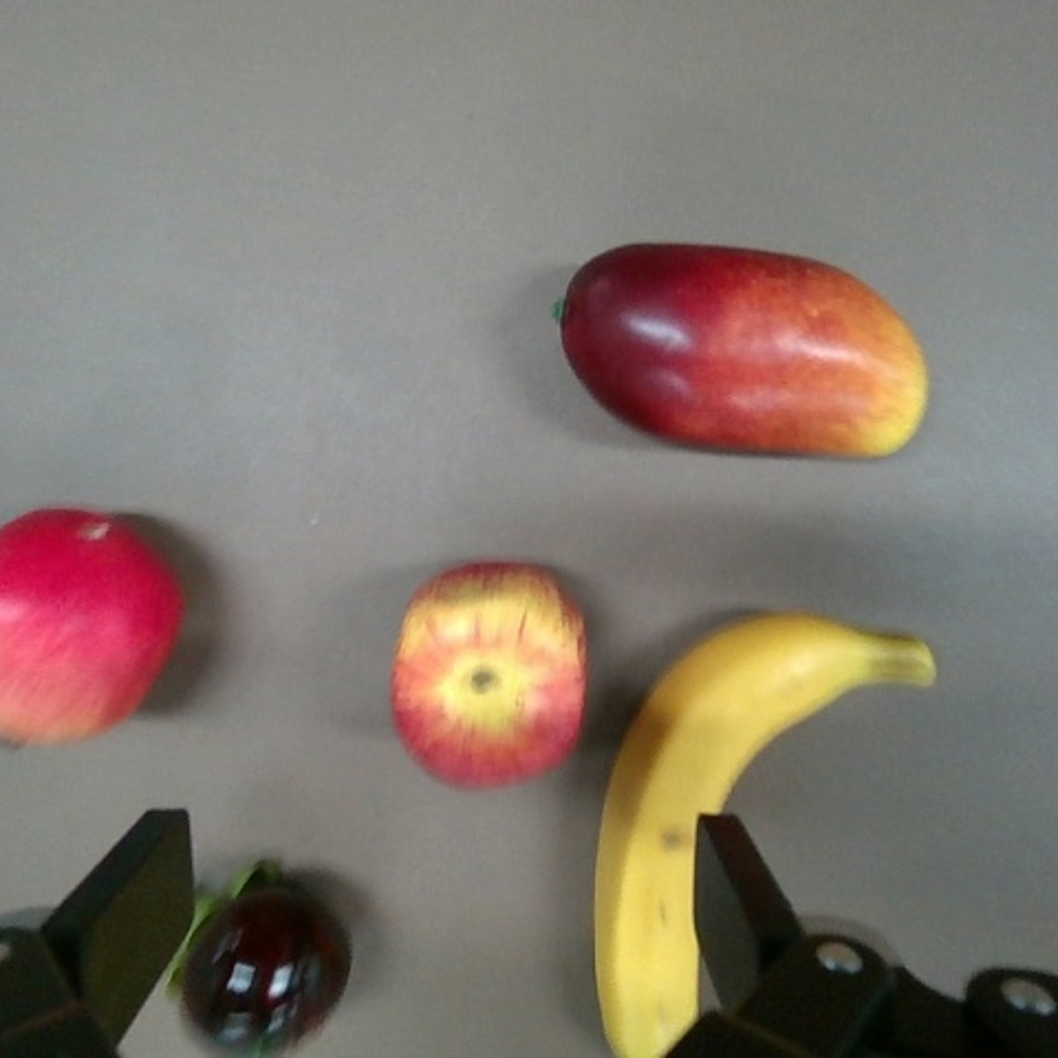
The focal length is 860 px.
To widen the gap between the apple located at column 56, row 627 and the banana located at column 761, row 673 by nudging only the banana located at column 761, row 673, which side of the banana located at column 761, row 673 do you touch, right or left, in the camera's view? left
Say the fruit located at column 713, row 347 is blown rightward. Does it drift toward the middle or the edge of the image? the edge
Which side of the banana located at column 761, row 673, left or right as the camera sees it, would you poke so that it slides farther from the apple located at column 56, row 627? left
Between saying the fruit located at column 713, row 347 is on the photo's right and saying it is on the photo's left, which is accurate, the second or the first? the first
